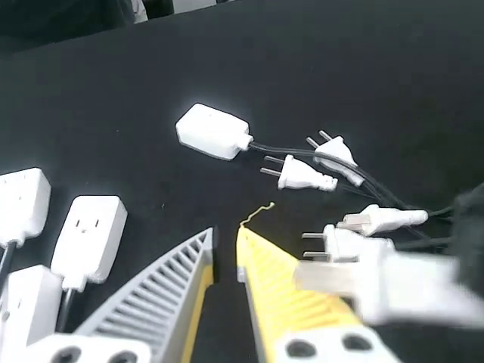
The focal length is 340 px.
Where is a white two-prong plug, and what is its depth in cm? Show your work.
Location: (296, 175)
Opposite edges: (298, 188), (299, 160)
Span in pixels = √((299 - 298)² + (188 - 160)²) = 28 px
Actual span ≈ 2.0 cm
Depth = focal length × actual span / span in pixels = 340 × 2.0 / 28 = 24.3 cm
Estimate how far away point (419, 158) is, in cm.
25.5
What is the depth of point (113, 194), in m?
0.240
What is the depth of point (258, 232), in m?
0.218
